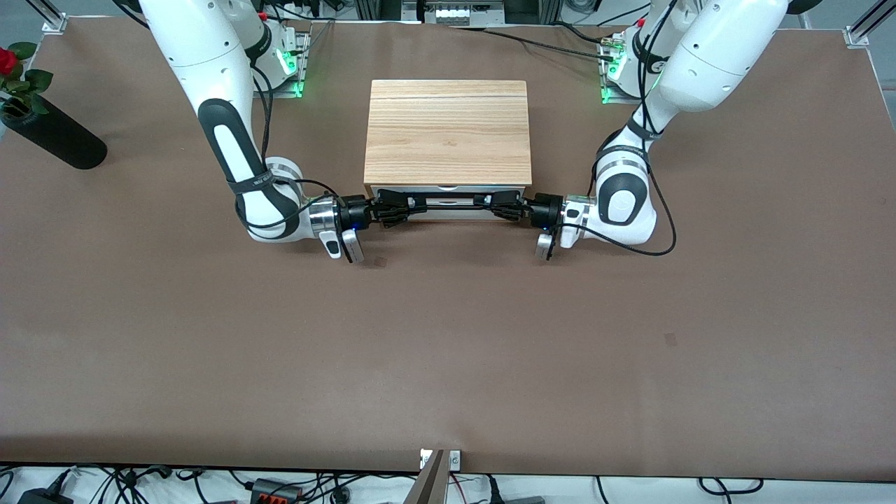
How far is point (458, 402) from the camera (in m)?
1.01
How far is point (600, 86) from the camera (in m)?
1.28
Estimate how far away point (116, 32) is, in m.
1.33
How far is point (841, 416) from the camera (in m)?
0.99
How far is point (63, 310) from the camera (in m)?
1.07
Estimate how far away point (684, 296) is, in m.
1.08
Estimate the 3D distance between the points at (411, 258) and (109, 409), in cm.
73.9
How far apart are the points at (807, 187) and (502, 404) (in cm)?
96.7
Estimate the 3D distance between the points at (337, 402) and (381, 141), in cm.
57.7
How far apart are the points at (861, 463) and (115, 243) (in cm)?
176.8
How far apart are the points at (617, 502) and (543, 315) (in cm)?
41.0
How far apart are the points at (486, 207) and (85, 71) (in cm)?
122.3
